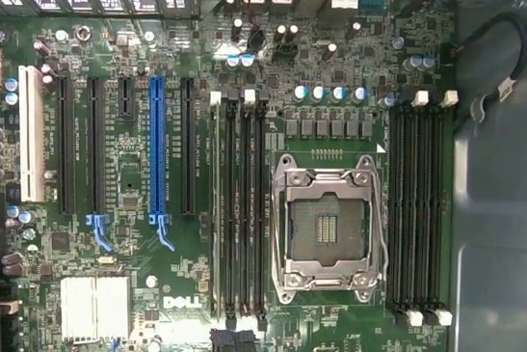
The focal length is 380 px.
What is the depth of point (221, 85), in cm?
26.1
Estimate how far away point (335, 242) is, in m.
0.267
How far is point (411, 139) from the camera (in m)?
0.265
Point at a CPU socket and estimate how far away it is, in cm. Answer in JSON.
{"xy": [329, 245], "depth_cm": 26.6}
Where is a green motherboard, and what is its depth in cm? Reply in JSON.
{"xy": [164, 262], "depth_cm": 26.6}
